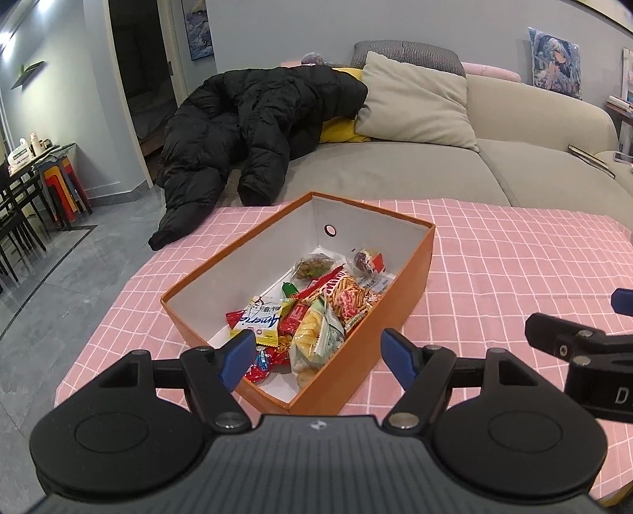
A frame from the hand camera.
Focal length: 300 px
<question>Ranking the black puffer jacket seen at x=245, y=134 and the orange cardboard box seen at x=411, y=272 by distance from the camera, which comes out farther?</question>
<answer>The black puffer jacket.</answer>
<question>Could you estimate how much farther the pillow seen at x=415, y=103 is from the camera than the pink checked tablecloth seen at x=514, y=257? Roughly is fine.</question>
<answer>43 centimetres.</answer>
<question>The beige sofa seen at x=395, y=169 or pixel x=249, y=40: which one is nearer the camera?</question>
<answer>The beige sofa seen at x=395, y=169.</answer>
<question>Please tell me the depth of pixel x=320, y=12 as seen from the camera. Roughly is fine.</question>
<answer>104 centimetres.</answer>
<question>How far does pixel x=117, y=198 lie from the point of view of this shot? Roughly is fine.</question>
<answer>196 centimetres.</answer>
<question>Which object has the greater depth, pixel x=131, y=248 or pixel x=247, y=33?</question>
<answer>Pixel x=131, y=248.</answer>
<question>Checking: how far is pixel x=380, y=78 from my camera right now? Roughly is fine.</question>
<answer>92 centimetres.</answer>
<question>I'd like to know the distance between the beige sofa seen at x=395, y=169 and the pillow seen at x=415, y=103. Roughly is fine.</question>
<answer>36 centimetres.</answer>
